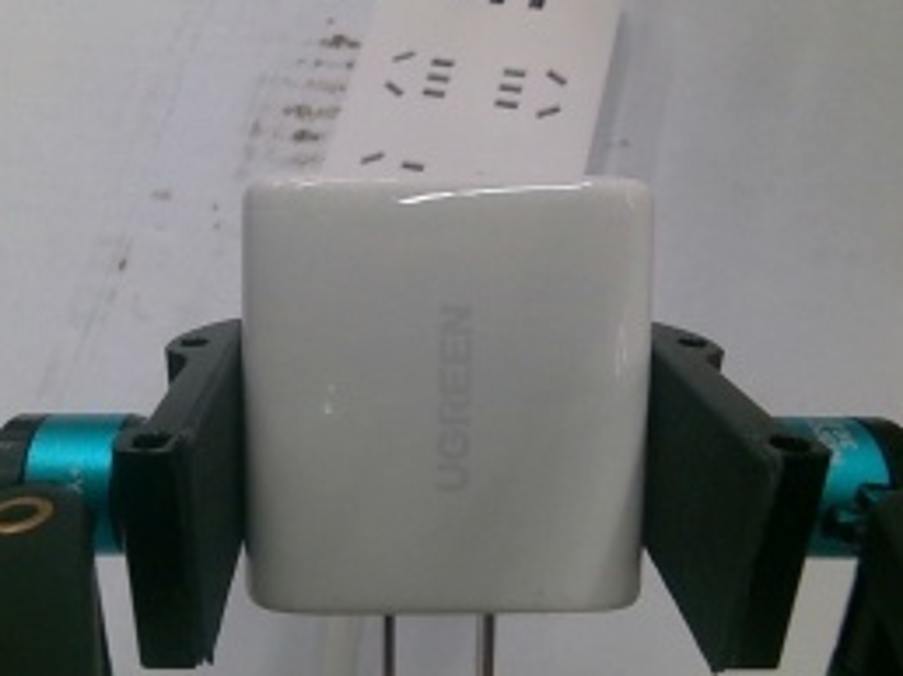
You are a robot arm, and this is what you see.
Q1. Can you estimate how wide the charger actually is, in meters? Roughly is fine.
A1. Side to side, the width of the charger is about 0.05 metres.

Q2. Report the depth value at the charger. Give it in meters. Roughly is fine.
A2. In this image, the depth of the charger is roughly 0.09 metres.

